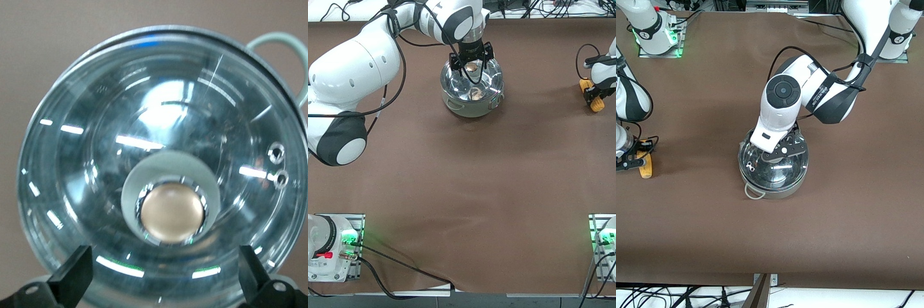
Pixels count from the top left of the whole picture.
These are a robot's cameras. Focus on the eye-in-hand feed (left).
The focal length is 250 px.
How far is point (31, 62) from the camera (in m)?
0.310
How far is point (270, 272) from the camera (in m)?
0.215
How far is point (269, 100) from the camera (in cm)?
20.8
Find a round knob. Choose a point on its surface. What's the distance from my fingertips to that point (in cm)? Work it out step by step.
Where the fingertips would meet: pixel (166, 250), depth: about 16.4 cm
Round knob: pixel (171, 212), depth: about 15.2 cm
Forward = object depth - fingertip depth = 15.2 - 16.4 = -1.2 cm
Right of the fingertips: about 0.4 cm
Down from the fingertips: about -2.8 cm
Total distance = sqrt(forward^2 + right^2 + down^2) = sqrt((-1.2)^2 + 0.4^2 + (-2.8)^2) = 3.1 cm
